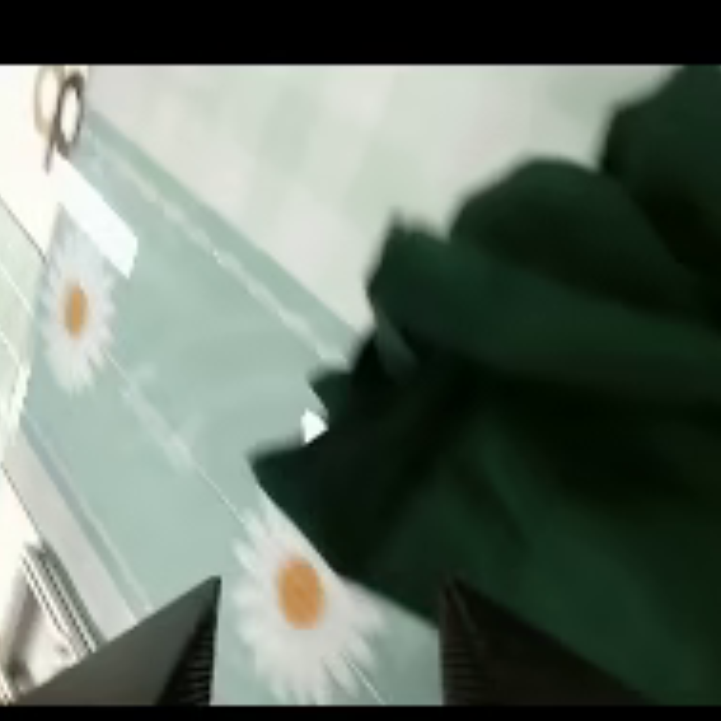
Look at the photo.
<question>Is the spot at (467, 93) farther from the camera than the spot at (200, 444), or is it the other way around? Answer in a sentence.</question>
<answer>Comparing how far the spot at (467, 93) and the spot at (200, 444) are from the camera, the farther is the spot at (200, 444).</answer>
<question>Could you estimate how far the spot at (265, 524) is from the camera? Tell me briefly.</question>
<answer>The spot at (265, 524) is at a depth of 0.449 meters.</answer>
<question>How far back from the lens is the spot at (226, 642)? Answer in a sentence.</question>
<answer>Relative to the camera, the spot at (226, 642) sits at a depth of 0.486 meters.</answer>
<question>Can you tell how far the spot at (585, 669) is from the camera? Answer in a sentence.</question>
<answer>In this image, the depth of the spot at (585, 669) is roughly 0.143 meters.</answer>
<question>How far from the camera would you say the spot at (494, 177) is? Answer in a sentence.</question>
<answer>The picture puts the spot at (494, 177) at a depth of 0.324 meters.</answer>
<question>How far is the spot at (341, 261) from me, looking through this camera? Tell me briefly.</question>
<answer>The spot at (341, 261) is at a depth of 0.389 meters.</answer>
